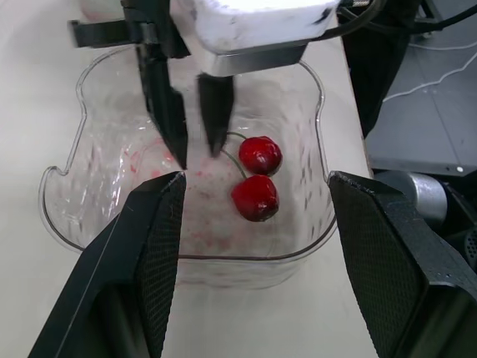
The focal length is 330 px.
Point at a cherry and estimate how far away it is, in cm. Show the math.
Position in the image: (255, 197)
Edge pixels: (246, 178), (266, 218)
Apparent size = √((266 − 246)² + (218 − 178)²) = 45 px
True size ≈ 3.1 cm
Depth = focal length × true size ÷ apparent size = 330 × 3.1 ÷ 45 = 22.7 cm
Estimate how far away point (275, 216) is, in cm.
23.2
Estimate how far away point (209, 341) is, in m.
0.18
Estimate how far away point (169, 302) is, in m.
0.08
